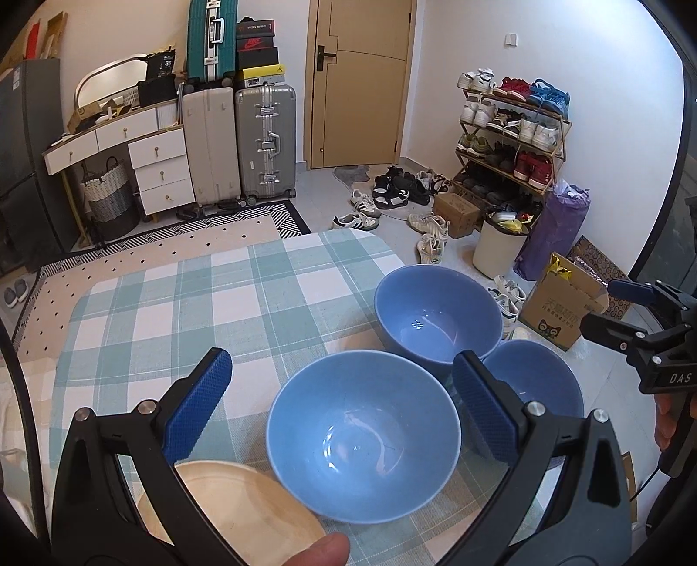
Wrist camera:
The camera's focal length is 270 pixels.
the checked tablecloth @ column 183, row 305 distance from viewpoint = 0.48 m
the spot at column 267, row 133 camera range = 1.77 m
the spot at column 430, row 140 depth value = 2.63 m
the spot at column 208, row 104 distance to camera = 1.43 m
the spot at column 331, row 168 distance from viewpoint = 2.89 m
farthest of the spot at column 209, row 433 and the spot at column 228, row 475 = The spot at column 209, row 433
